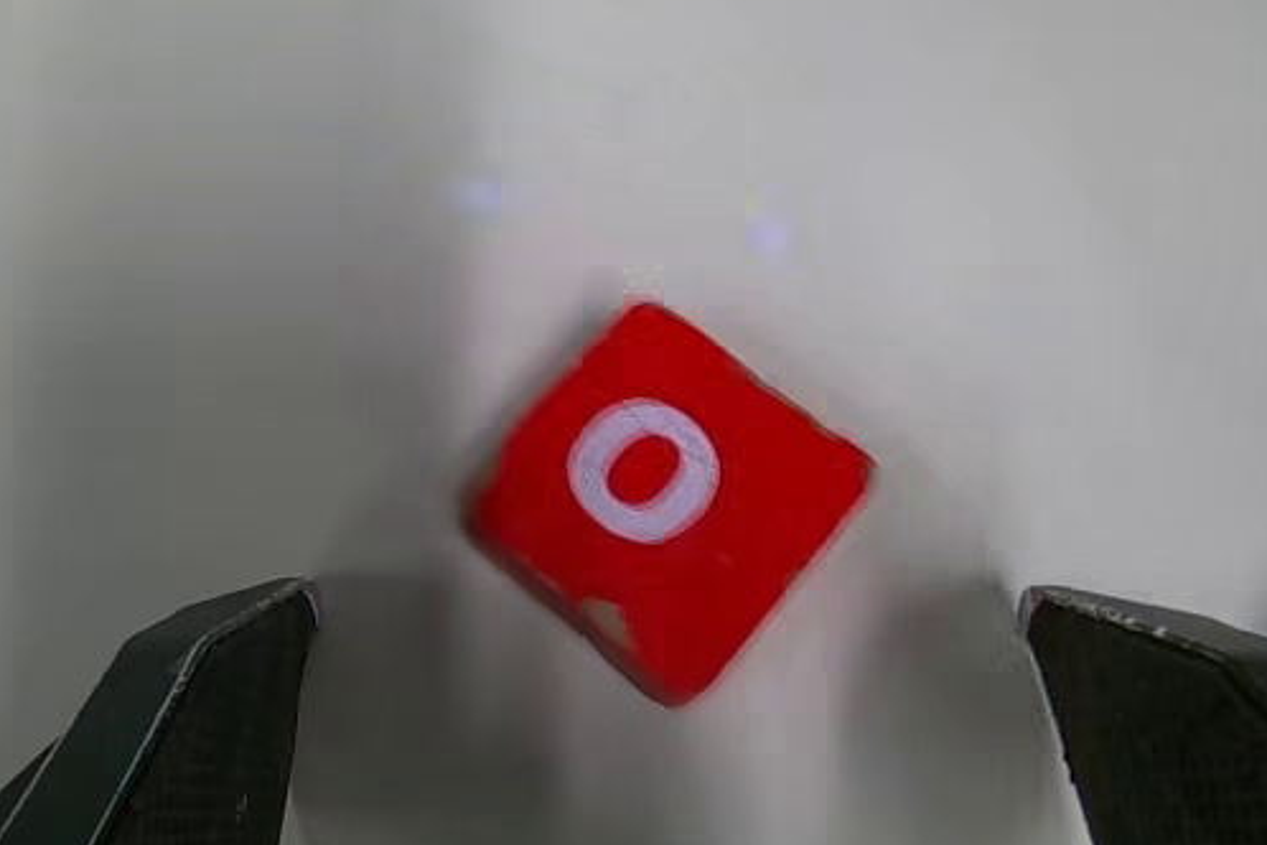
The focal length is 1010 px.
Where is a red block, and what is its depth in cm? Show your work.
Position in the image: (662, 497)
Edge pixels: (542, 398), (782, 595)
Size in pixels = sqrt((782 - 542)**2 + (595 - 398)**2) = 310 px
Real size ~ 3.1 cm
Distance from the camera = focal length * real size / size in pixels = 1010 * 3.1 / 310 = 10.1 cm
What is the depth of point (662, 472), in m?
0.099
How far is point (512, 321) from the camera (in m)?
0.113
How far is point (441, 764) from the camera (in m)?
0.105
